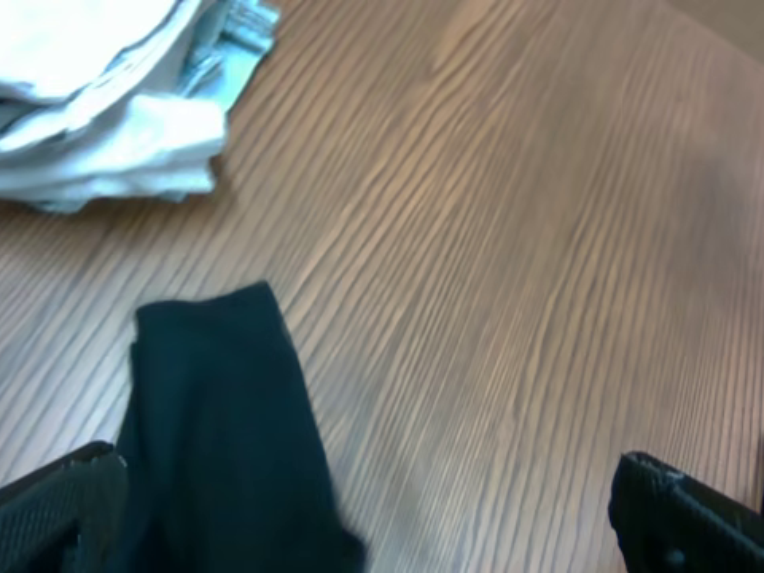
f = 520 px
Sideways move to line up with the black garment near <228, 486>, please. left by 78mm
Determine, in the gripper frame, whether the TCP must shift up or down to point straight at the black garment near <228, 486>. down
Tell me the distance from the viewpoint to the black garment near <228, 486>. ~287mm
